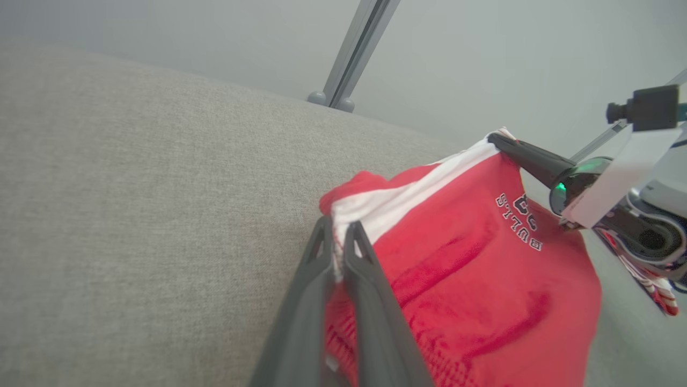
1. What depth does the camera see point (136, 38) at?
About 16.2 in.
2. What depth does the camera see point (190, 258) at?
About 4.4 in.
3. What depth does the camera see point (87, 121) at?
About 5.3 in.
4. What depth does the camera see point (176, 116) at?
About 6.5 in.
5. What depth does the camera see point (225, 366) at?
About 3.7 in.
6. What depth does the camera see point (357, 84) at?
About 23.3 in.
